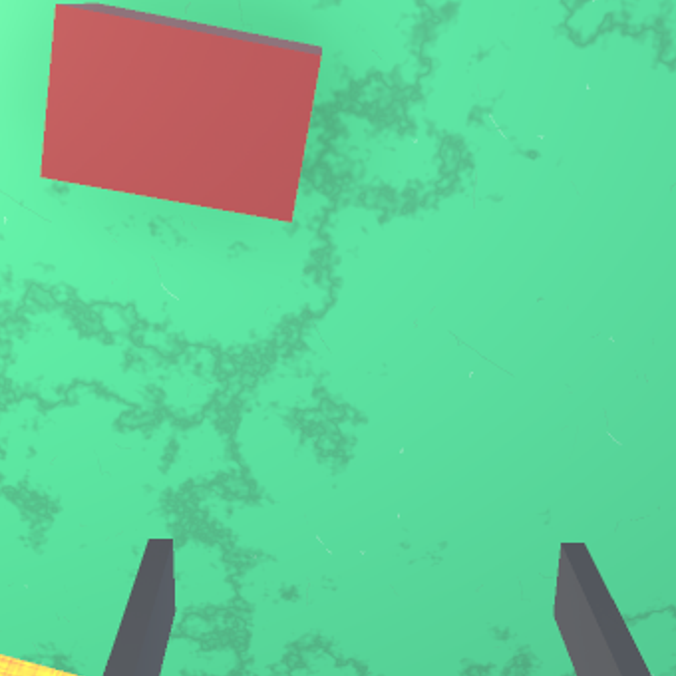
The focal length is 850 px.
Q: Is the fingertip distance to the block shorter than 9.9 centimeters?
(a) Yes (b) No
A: b
